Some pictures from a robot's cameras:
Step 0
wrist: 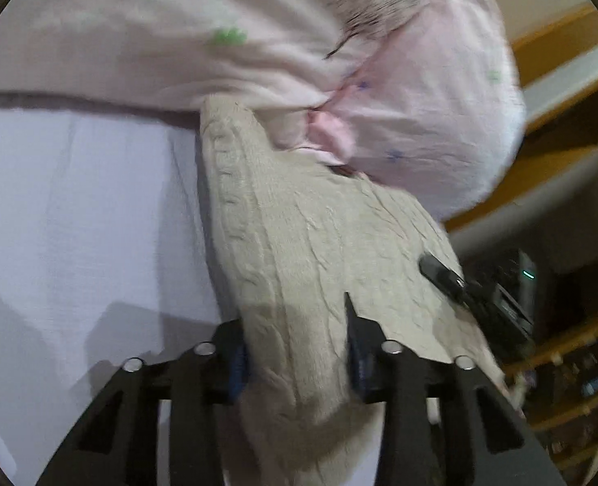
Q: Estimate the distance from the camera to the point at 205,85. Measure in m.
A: It's roughly 0.146 metres from the lens.
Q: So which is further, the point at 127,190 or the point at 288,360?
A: The point at 127,190 is further away.
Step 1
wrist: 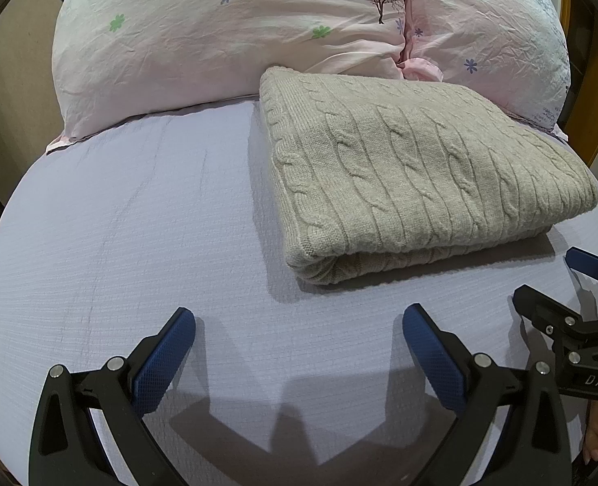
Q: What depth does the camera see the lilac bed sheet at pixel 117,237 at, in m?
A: Approximately 0.151 metres.
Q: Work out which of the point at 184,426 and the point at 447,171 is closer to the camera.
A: The point at 184,426, I think.
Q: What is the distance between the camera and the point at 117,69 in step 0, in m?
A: 0.101 metres or so.
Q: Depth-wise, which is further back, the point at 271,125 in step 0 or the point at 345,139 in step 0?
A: My answer is the point at 345,139 in step 0.
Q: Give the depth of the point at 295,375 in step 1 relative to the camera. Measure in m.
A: I'd say 0.106 metres.
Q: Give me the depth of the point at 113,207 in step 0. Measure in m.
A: The camera is 0.118 metres from the point at 113,207 in step 0.
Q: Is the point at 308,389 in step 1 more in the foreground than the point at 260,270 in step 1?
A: yes
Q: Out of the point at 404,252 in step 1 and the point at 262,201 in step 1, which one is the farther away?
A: The point at 262,201 in step 1, it's more distant.
